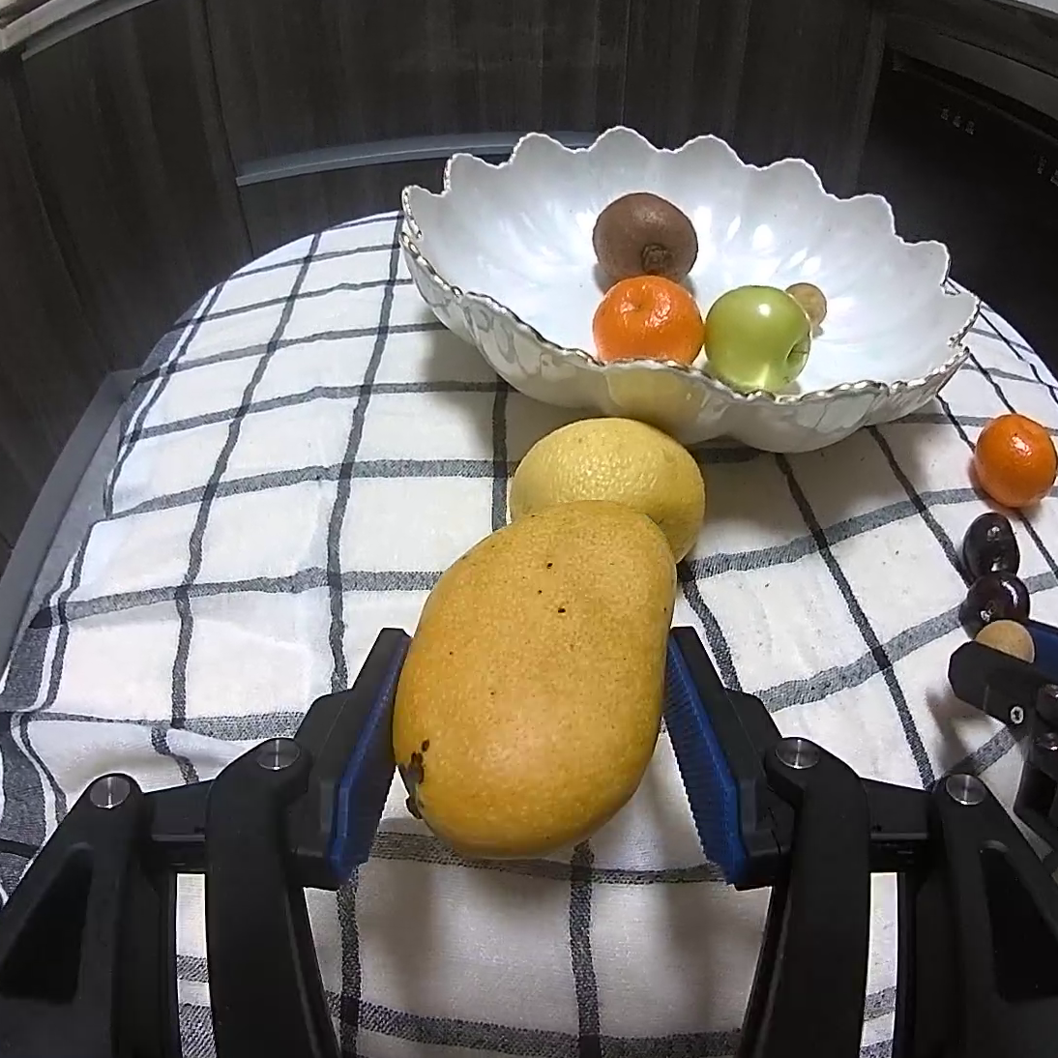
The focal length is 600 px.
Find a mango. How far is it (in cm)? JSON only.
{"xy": [532, 685], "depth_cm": 9.0}
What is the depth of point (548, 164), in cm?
33.7
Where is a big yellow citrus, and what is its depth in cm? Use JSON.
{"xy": [610, 467], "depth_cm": 16.3}
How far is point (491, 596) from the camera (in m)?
0.103
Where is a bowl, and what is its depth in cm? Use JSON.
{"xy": [503, 337], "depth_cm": 19.2}
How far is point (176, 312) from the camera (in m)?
0.885
